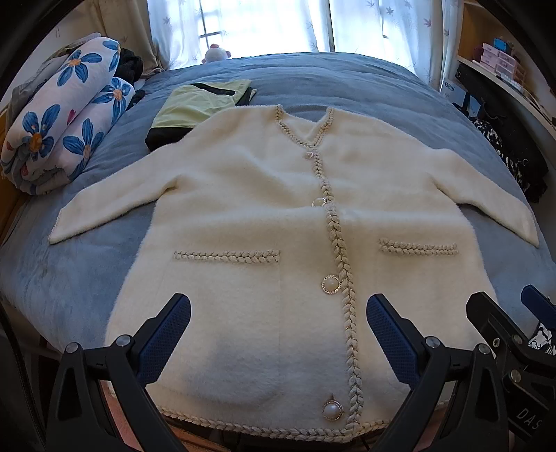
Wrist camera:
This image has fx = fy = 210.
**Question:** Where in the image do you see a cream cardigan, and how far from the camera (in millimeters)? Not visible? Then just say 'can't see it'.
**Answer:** <278, 223>, 266 millimetres

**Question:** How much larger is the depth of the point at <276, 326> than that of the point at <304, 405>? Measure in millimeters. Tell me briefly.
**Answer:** In this image, the point at <276, 326> is behind the point at <304, 405> by roughly 55 millimetres.

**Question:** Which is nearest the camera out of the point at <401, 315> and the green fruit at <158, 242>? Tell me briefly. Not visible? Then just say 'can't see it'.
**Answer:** can't see it

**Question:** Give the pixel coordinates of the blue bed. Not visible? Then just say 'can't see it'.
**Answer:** <348, 80>

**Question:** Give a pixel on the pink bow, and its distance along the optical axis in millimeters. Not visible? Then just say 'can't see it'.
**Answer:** can't see it

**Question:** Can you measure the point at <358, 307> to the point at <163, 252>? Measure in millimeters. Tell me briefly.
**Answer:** The distance of the point at <358, 307> from the point at <163, 252> is about 264 millimetres.

